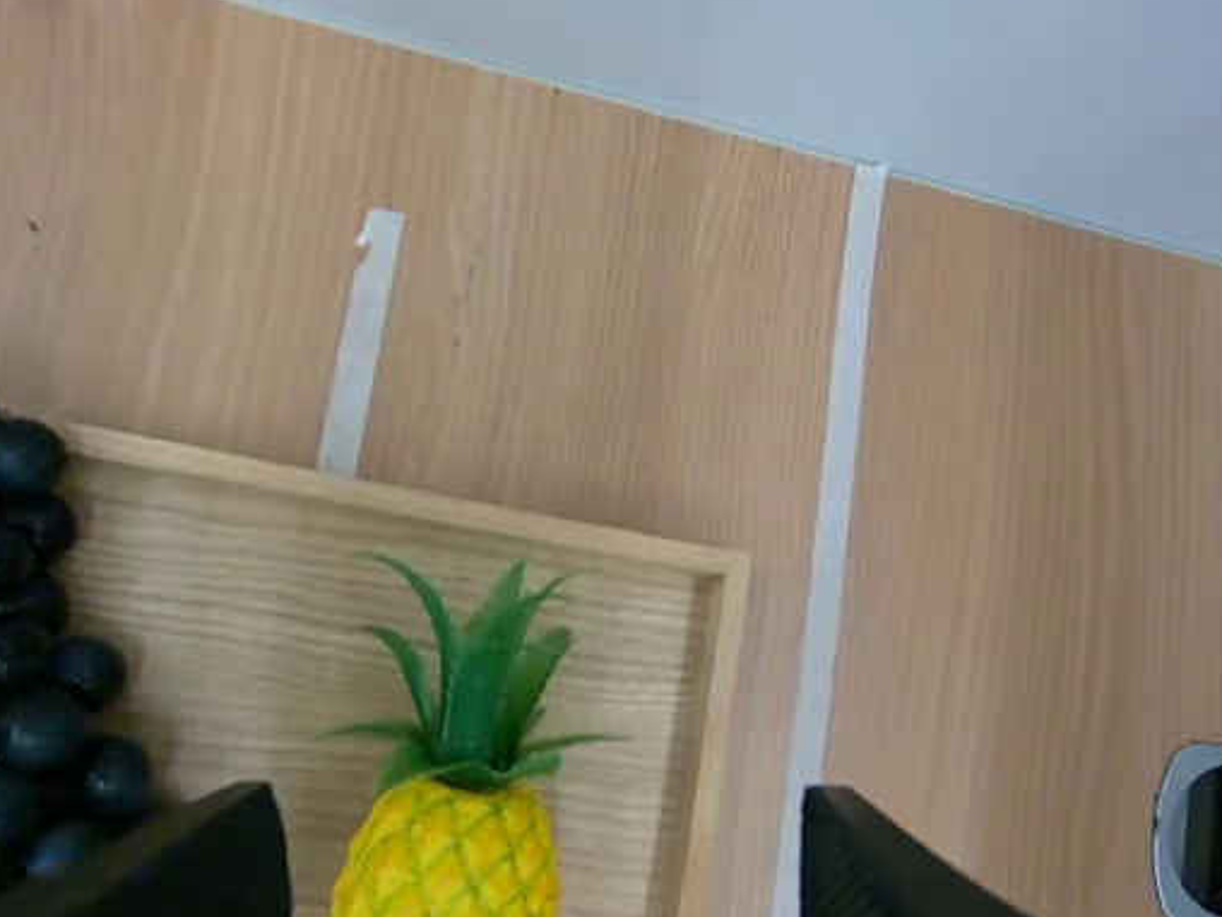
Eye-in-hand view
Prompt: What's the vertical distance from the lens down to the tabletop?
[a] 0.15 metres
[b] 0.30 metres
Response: b

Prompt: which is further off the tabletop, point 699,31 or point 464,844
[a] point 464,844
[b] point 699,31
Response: a

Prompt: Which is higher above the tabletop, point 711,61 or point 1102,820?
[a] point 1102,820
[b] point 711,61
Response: b

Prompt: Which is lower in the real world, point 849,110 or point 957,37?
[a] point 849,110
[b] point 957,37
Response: a

